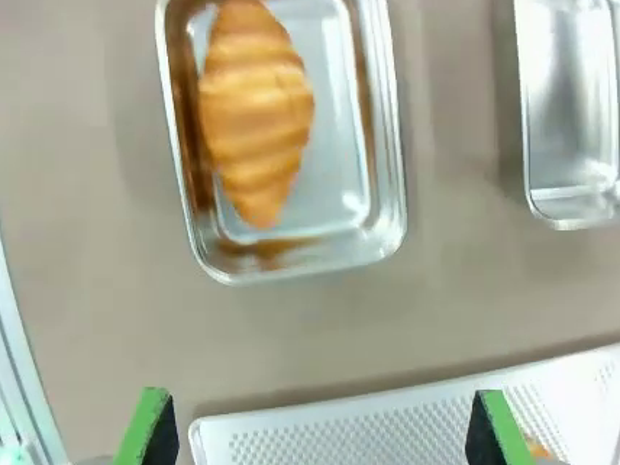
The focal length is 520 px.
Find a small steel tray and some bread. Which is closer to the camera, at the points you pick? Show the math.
Small steel tray: at (342, 220), depth ≈ 35.1 cm
Bread: at (255, 90), depth ≈ 28.5 cm
Depths: 28.5 < 35.1
Answer: bread
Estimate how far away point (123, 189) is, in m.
0.33
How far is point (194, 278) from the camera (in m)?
0.36
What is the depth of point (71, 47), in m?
0.30
